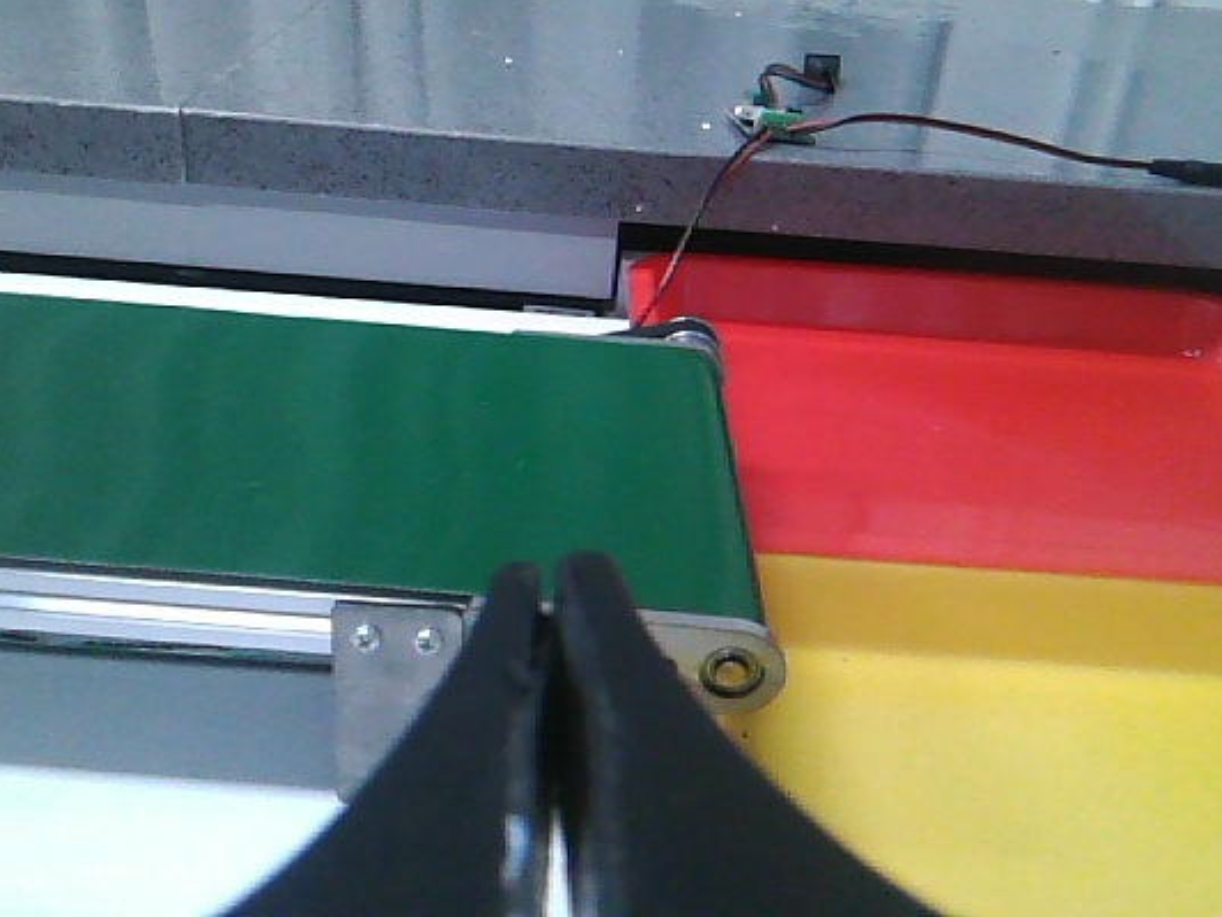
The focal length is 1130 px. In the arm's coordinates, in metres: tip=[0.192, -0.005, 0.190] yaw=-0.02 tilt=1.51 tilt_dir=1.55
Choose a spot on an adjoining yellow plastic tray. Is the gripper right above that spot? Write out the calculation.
Adjoining yellow plastic tray: pixel (1032, 743)
Where the gripper would land: below the picture
Error right in the picture ≈ 0.151 m
Error up in the picture ≈ 0.174 m
Picture right, in the arm's axes = (cos(yaw), sin(yaw)) = (cos(-0.02), sin(-0.02)) = (1.000, -0.020)
Picture up, in the arm's axes = (-sin(yaw), cos(yaw)) = (0.020, 1.000)
Move = error right * picture right + error up * picture up = 0.151 * (1.000, -0.020) + 0.174 * (0.020, 1.000) = (0.154, 0.171) m
Goal = tip + move = (0.192, -0.005) + (0.154, 0.171) = (0.346, 0.166) m
Length of the move = sqrt(0.154^2 + 0.171^2) = 0.230 m
Lined up (within 0.02 m)? 0.230 >= 0.02, so no
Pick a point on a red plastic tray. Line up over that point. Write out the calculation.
Red plastic tray: pixel (929, 417)
Where the gripper would land: below the picture
Error right in the picture ≈ 0.180 m
Error up in the picture ≈ 0.375 m
Picture right, in the arm's axes = (cos(yaw), sin(yaw)) = (cos(-0.02), sin(-0.02)) = (1.000, -0.020)
Picture up, in the arm's axes = (-sin(yaw), cos(yaw)) = (0.020, 1.000)
Move = error right * picture right + error up * picture up = 0.180 * (1.000, -0.020) + 0.375 * (0.020, 1.000) = (0.188, 0.371) m
Goal = tip + move = (0.192, -0.005) + (0.188, 0.371) = (0.380, 0.366) m
Length of the move = sqrt(0.188^2 + 0.371^2) = 0.416 m
Lined up before the move (within 0.02 m)? 0.416 >= 0.02, so no
